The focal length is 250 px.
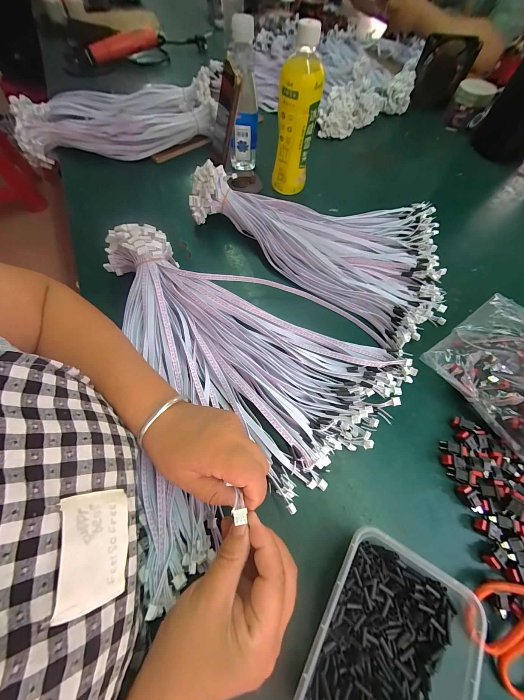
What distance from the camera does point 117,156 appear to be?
0.55 metres

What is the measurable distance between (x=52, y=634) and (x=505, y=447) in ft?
1.35

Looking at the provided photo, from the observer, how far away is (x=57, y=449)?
0.527ft

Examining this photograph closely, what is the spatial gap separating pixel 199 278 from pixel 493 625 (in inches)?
18.45

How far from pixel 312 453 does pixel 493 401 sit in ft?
0.71

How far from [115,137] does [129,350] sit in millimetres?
535

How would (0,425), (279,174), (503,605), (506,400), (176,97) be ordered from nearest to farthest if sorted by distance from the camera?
(0,425), (503,605), (506,400), (279,174), (176,97)

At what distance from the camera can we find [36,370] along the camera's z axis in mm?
172

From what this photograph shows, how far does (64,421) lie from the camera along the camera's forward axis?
0.17m

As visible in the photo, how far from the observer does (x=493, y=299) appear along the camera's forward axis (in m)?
0.36

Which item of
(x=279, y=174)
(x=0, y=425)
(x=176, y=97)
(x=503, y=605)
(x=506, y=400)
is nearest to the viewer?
(x=0, y=425)

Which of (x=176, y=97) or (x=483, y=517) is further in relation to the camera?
(x=176, y=97)

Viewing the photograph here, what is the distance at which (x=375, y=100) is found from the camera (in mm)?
576

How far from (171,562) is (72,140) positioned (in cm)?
77.5

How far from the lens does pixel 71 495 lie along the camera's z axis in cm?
15.7

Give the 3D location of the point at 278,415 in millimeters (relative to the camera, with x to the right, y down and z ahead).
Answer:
(19, 74, 282)

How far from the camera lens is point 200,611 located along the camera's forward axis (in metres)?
0.16

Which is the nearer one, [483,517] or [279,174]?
[483,517]

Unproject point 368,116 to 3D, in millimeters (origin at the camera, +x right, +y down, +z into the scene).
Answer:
(254, -553, 597)

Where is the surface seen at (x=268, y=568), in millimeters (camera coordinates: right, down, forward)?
(4, 147, 169)

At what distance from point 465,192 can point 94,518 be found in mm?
787

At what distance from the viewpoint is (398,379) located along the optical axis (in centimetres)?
31.8
